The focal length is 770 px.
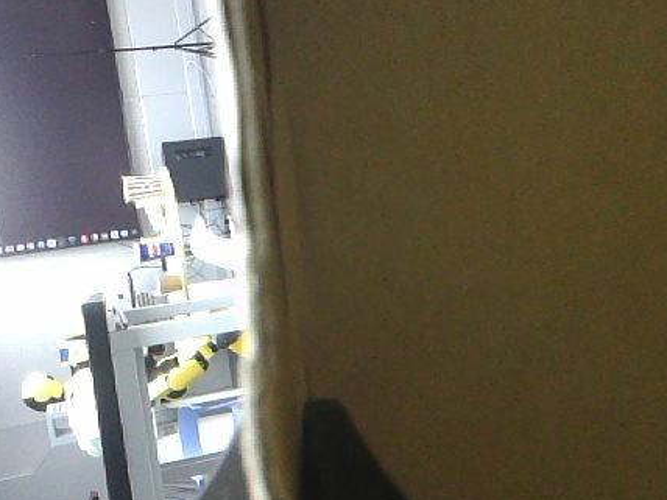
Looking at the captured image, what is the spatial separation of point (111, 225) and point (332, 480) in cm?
485.7

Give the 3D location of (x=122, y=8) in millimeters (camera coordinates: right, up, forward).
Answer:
(-1333, 1528, 4831)

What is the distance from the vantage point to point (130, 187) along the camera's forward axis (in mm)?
4642

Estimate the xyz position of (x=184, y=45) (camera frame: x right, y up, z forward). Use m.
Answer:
(-0.967, 1.328, 4.977)

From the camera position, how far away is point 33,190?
455.8cm

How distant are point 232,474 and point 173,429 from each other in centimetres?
439.1

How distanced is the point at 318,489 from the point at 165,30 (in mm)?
5184

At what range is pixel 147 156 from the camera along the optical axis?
16.155ft

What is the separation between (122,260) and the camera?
483.8 cm

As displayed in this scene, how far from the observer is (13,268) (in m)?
4.618

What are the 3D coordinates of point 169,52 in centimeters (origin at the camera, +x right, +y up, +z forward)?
(-106.6, 128.5, 496.1)

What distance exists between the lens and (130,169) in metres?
4.791

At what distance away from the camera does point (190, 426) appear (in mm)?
4221

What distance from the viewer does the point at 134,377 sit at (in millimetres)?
1609

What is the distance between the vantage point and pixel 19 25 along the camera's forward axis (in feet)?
14.723

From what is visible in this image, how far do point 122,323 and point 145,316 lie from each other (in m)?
0.144

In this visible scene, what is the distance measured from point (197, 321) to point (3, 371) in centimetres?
353.4

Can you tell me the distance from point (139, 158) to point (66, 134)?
1.610 feet
